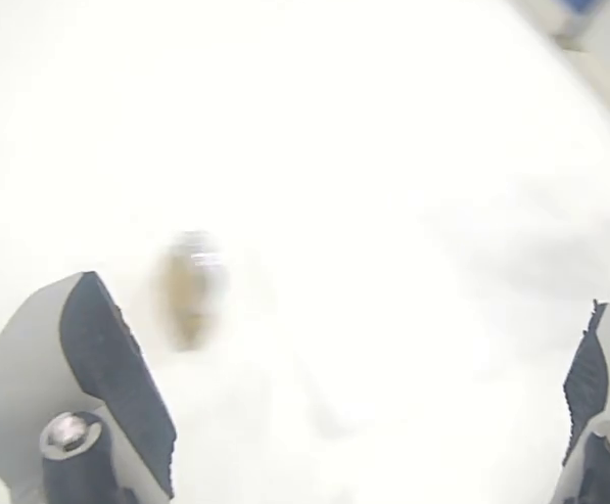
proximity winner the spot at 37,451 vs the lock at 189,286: The spot at 37,451
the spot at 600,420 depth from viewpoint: 3.1 in
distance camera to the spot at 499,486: 11.4 in
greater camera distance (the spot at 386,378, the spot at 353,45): The spot at 353,45
